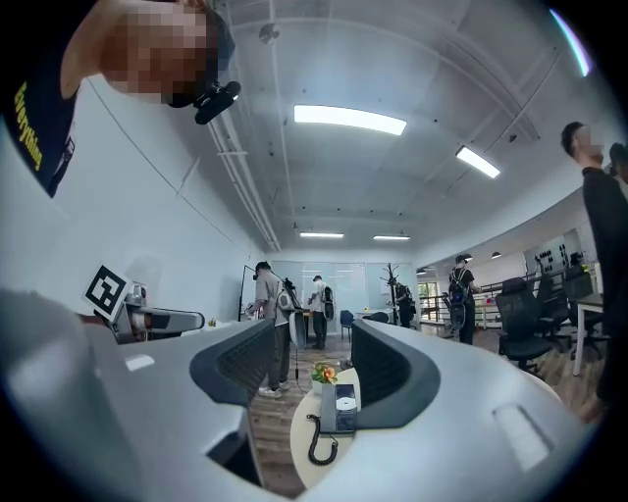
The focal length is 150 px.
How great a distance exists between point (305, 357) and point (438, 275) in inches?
242.39

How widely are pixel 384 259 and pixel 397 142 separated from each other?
3.984 m

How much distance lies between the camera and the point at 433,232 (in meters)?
4.276

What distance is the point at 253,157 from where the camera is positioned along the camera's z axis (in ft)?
8.354

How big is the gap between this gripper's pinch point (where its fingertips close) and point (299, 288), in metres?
4.909

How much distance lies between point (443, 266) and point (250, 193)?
7.169 m

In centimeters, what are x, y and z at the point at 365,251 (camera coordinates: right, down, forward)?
(189.5, 10.3, 530.2)

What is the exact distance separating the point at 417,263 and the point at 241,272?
19.740ft

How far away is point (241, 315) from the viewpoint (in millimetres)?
2431

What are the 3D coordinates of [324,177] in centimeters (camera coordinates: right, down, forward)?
(23.9, -165.0, 326.0)

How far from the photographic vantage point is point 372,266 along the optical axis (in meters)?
5.136

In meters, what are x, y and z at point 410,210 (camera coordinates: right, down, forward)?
(3.168, -1.262, 4.298)

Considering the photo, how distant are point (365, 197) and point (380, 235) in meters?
1.210

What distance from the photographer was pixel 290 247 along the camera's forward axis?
5.271m

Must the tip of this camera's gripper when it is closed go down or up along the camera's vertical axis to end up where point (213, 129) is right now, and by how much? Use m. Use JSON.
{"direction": "up", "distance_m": 1.447}

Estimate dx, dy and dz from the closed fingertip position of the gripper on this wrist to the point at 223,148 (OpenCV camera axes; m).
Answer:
(-1.097, -1.274, 1.331)

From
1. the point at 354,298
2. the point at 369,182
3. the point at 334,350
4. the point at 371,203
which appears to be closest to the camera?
the point at 334,350

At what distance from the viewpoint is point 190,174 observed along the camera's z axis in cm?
138.8

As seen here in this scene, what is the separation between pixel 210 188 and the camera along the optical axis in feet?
6.467

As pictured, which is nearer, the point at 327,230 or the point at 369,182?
the point at 369,182

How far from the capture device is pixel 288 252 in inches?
205.18

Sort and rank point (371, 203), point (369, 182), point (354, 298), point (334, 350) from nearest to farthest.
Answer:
point (334, 350), point (369, 182), point (371, 203), point (354, 298)

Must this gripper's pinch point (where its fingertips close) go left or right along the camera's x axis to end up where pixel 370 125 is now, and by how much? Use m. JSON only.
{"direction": "right", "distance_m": 0.604}

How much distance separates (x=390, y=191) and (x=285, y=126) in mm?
2972

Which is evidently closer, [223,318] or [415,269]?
[223,318]

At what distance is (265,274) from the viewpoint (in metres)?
1.749
